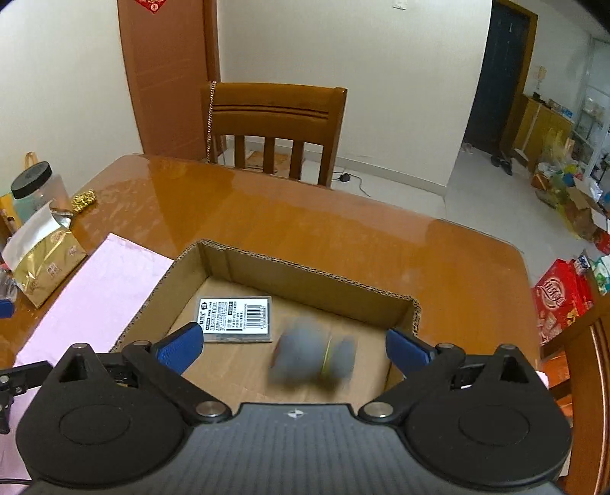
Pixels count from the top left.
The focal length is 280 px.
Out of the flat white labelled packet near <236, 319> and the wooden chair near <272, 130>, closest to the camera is the flat white labelled packet.
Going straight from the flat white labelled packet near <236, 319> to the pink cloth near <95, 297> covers 22.7 cm.
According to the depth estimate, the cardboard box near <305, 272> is 28.7 cm from the camera.
